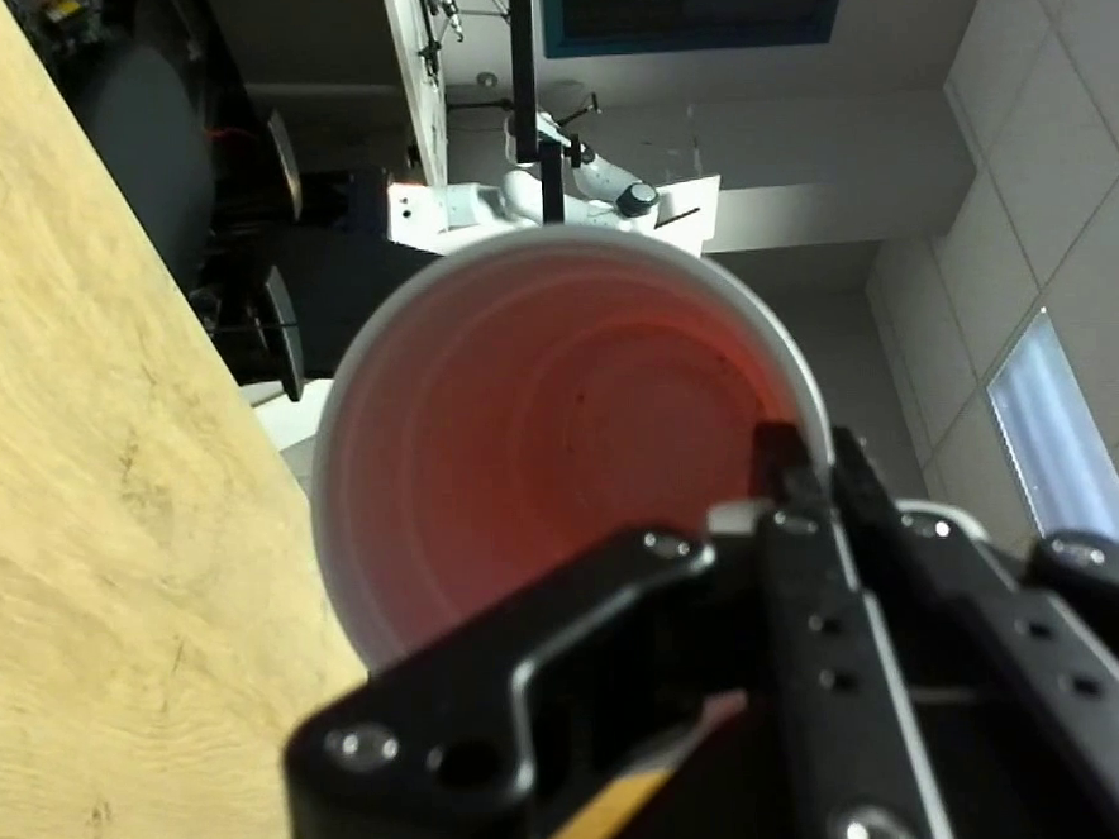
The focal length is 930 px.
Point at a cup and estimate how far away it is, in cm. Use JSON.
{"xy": [571, 367], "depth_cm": 21.8}
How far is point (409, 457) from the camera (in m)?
0.198
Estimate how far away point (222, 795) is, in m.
0.538
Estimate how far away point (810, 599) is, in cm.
10.2
